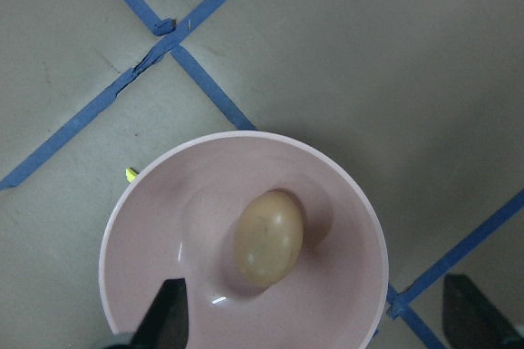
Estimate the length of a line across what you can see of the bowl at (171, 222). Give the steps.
Actual size ≈ 14.4 cm
Edges: (102, 242), (383, 242)
Apparent size = 383 − 102 = 281 px
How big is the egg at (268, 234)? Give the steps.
Actual size ≈ 5.4 cm
Edges: (268, 192), (268, 285)
Apparent size = 285 − 192 = 93 px
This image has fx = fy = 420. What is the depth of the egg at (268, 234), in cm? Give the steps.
Depth = focal length × actual size / apparent size = 420 × 5.4 / 93 = 24.4 cm
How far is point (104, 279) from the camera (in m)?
0.217
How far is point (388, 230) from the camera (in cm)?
28.6
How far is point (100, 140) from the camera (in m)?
0.279
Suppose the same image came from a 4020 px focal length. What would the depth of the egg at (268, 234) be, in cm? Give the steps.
Depth = focal length × actual size / apparent size = 4020 × 5.4 / 93 = 233.4 cm
